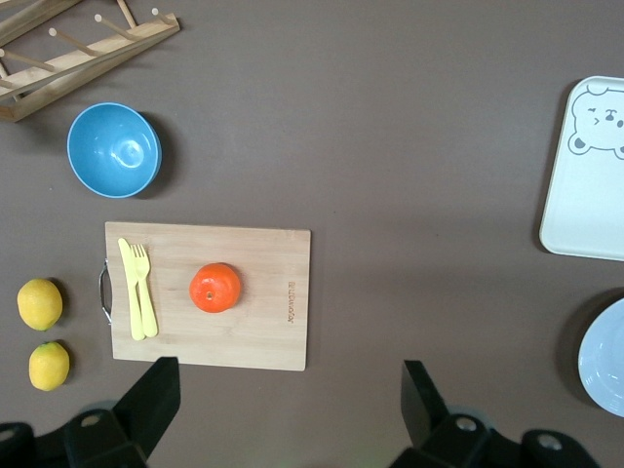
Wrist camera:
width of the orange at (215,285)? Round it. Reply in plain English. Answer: The width of the orange at (215,285) is 7 centimeters.
